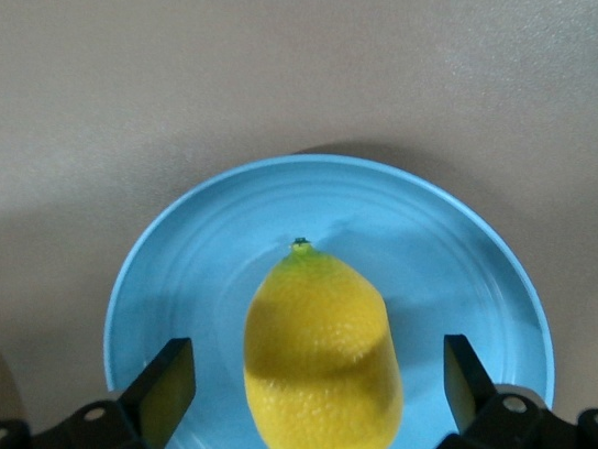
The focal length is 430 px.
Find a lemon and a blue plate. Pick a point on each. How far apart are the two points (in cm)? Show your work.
Lemon: at (321, 369), depth ≈ 14.1 cm
Blue plate: at (446, 275), depth ≈ 18.7 cm
Gap across the image ≈ 5.7 cm
Depth gap = 18.7 - 14.1 = 4.6 cm
Distance = √(gap across the image² + depth gap²) = √(5.7² + 4.6²) = 7.3 cm
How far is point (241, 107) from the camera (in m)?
0.195
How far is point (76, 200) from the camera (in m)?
0.211
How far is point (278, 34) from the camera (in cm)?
18.8
